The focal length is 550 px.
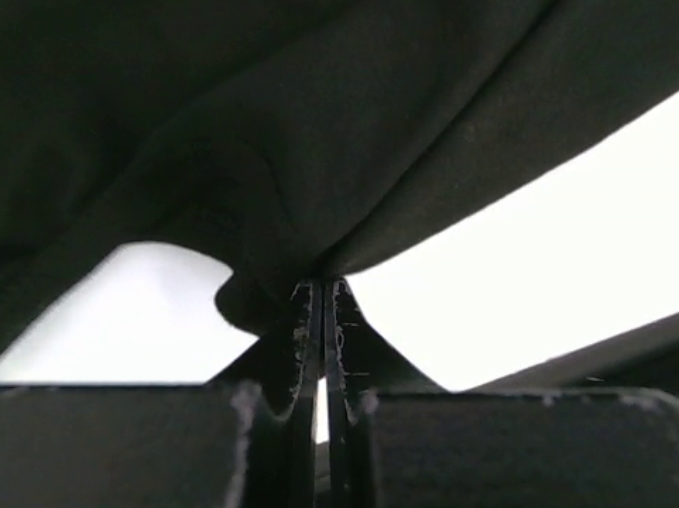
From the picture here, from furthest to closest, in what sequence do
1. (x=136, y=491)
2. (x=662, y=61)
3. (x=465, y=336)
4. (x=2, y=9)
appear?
(x=465, y=336)
(x=662, y=61)
(x=2, y=9)
(x=136, y=491)

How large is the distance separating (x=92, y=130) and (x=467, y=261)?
4.69 inches

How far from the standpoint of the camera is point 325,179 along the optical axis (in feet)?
0.507

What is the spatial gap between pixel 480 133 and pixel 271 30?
65mm

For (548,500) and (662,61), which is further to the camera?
(662,61)

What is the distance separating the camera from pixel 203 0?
0.138m

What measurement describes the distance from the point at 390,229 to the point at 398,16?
6.0 cm

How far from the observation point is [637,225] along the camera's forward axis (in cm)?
18.2

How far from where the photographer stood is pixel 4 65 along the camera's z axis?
137 millimetres

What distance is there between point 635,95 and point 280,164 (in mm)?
107

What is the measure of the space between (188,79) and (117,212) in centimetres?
4.3

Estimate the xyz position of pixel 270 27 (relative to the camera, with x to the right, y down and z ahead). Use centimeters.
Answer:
(-1.8, -6.0, 14.2)

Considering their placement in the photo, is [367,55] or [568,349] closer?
[367,55]

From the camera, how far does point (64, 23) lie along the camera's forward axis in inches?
5.33

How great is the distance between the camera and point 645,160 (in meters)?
0.174

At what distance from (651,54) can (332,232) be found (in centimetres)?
10.6

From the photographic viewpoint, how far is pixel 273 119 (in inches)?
5.81

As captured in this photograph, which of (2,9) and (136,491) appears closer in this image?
(136,491)

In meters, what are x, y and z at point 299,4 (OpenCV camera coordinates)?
(-0.010, -0.065, 0.141)

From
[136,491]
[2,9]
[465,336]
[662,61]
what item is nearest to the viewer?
[136,491]

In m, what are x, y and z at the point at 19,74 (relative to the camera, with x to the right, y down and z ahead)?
(-0.083, -0.047, 0.138)

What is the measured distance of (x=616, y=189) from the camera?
6.95 inches

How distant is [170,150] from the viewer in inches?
5.91
